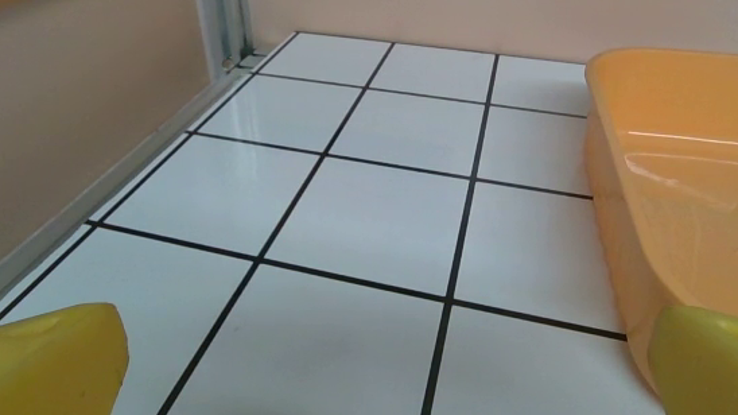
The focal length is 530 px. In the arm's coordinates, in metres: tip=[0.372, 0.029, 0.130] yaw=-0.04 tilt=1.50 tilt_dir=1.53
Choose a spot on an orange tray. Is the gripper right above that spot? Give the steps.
Orange tray: pixel (705, 189)
Where the gripper would land: below the image
Offset right in the image ≈ 0.197 m
Offset up in the image ≈ 0.200 m
Image right, in the arm's axes = (cos(yaw), sin(yaw)) = (cos(-0.04), sin(-0.04)) = (0.999, -0.040)
Image up, in the arm's axes = (-sin(yaw), cos(yaw)) = (0.040, 0.999)
Move = offset right × image right + offset up × image up = 0.197 × (0.999, -0.040) + 0.200 × (0.040, 0.999) = (0.205, 0.192) m
New position = tip + move = (0.372, 0.029) + (0.205, 0.192) = (0.577, 0.221) m
Length of the move = √(0.205² + 0.192²) = 0.281 m
Lined up (within 0.02 m)? 0.281 ≥ 0.02, so no
